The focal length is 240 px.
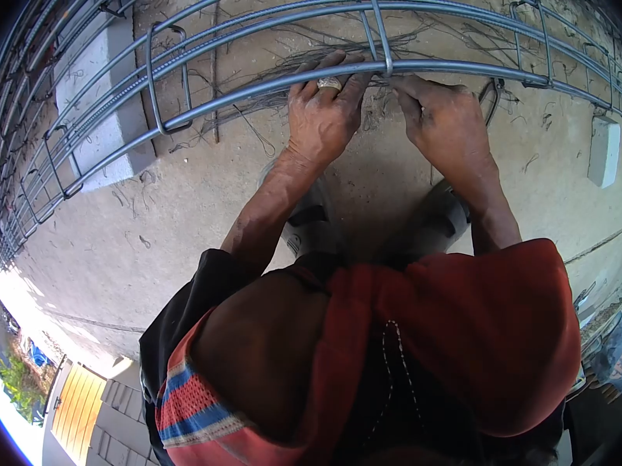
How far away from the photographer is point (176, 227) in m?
0.47

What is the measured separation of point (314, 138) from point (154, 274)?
58.4cm

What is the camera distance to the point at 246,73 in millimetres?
292

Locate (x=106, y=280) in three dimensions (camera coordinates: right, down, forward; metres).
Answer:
(-0.716, 0.168, 0.599)

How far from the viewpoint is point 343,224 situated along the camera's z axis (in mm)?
446

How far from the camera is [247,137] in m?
0.35

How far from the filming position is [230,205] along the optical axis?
16.95 inches

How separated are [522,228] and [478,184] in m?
0.48

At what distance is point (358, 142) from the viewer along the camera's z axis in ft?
1.17

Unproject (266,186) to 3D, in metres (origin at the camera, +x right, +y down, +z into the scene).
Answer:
(-0.051, -0.053, 0.271)

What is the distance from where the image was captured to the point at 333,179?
397 mm

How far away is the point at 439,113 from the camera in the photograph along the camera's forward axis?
5.80 inches

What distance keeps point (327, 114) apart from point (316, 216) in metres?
0.21

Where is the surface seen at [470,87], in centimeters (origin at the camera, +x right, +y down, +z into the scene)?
(26.5, -24.3, 27.9)

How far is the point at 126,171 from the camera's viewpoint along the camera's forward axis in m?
0.30

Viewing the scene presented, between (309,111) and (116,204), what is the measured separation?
0.51 metres
